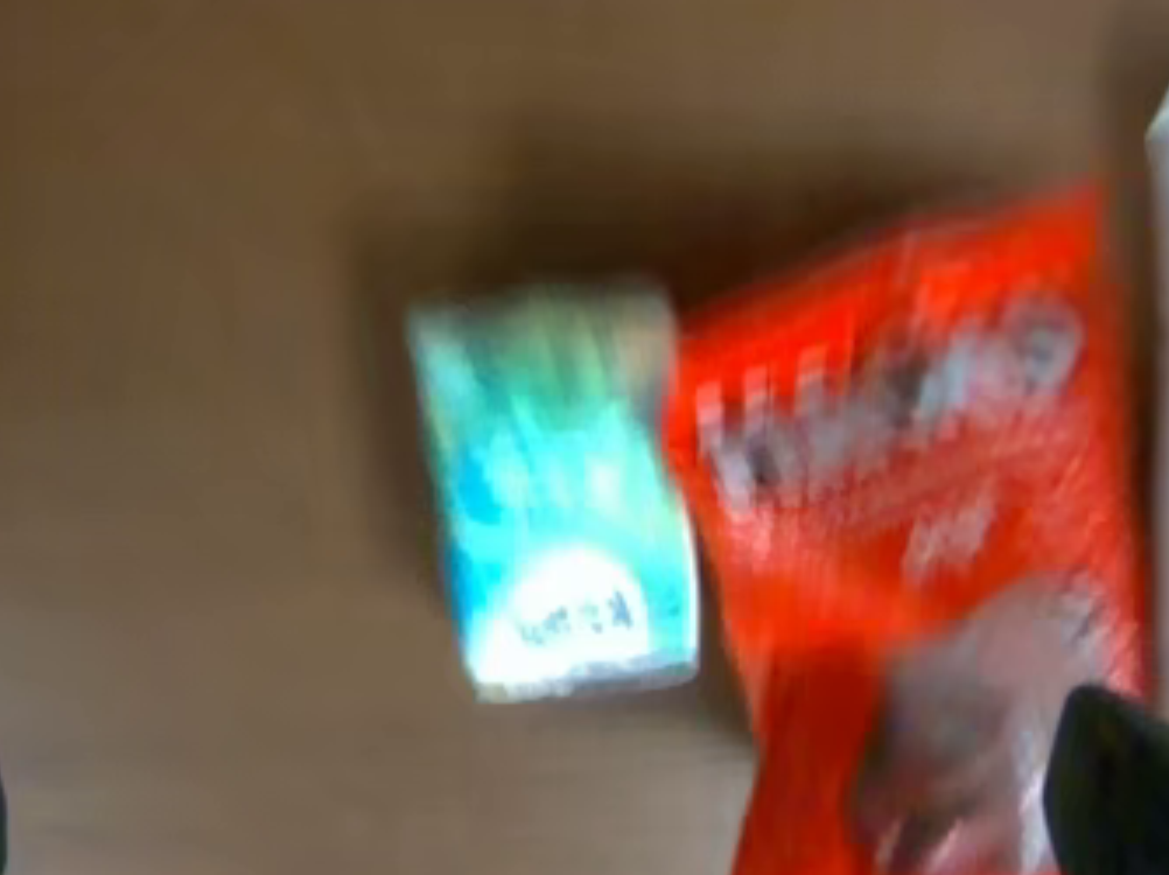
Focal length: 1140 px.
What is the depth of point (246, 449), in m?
0.24
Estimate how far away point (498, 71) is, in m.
0.23
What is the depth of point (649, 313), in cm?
20.8
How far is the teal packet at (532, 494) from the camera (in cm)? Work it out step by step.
Real size ≈ 4.5 cm
Edge pixels: (437, 504), (671, 480)
Size in pixels = √((671 − 437)² + (504 − 480)²) = 235 px
Distance = focal length × real size / size in pixels = 1140 × 4.5 / 235 = 21.8 cm
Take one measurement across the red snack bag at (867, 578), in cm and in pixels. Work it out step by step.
Real size ≈ 8.9 cm
Edge pixels: (722, 595), (1136, 549)
Size in pixels = √((1136 − 722)² + (595 − 549)²) = 417 px
